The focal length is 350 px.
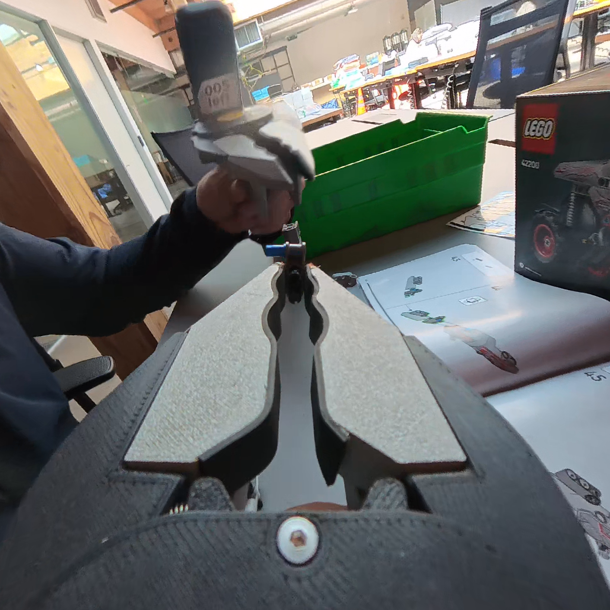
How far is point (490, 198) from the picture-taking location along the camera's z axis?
1.500 feet

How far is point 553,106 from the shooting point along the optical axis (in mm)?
214

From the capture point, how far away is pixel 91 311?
429mm

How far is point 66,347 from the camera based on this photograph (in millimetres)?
2234

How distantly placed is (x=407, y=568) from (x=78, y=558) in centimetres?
4.7

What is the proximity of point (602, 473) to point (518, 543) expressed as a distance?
0.153m

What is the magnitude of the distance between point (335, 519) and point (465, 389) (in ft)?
0.146

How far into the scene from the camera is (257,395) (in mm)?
77

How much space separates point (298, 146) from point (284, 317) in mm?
170

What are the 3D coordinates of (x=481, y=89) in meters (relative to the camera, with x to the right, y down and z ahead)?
(0.780, -0.959, 1.557)

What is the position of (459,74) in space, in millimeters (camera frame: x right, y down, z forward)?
(1403, -2108, 3202)

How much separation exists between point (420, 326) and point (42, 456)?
33.0 cm

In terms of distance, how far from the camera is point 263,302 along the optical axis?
0.109 meters

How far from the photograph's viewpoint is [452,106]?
11.284 feet

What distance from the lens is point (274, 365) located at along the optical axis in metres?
0.085

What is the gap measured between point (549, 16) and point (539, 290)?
1.490 meters

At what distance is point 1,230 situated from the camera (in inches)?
14.54

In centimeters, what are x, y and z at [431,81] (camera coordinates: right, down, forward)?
(152.9, -273.5, 426.5)
